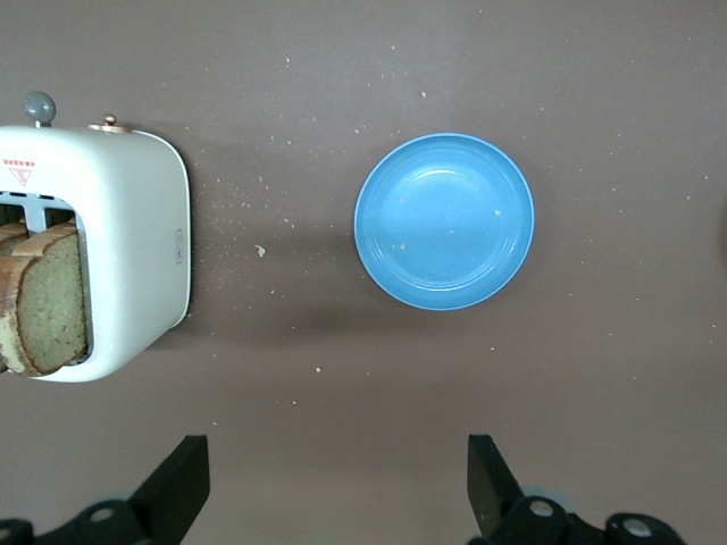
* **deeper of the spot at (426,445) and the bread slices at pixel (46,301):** the spot at (426,445)
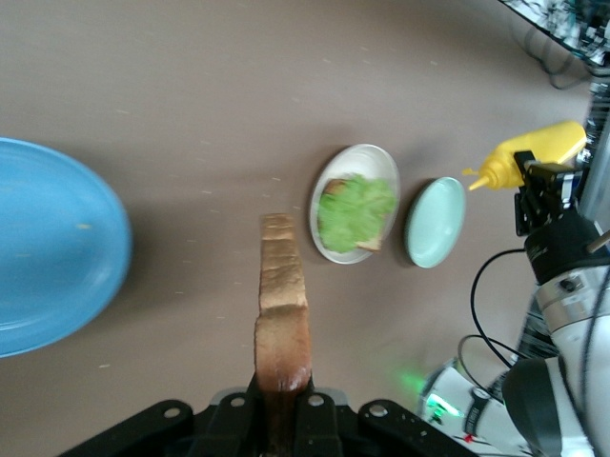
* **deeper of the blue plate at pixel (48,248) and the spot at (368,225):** the spot at (368,225)
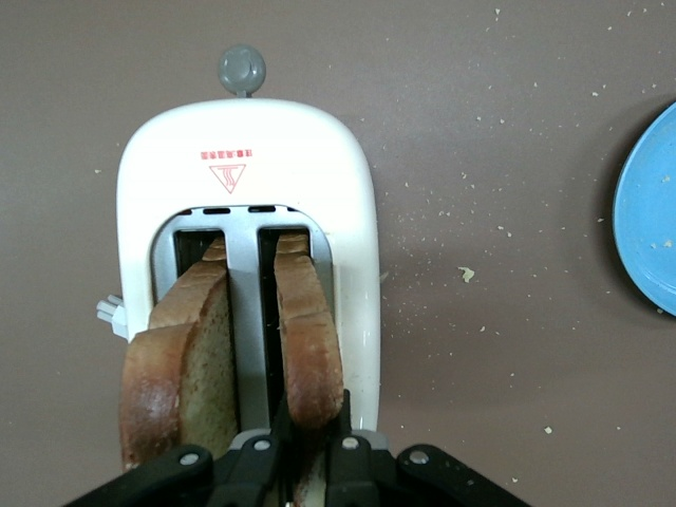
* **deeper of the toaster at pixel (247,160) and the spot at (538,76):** the spot at (538,76)
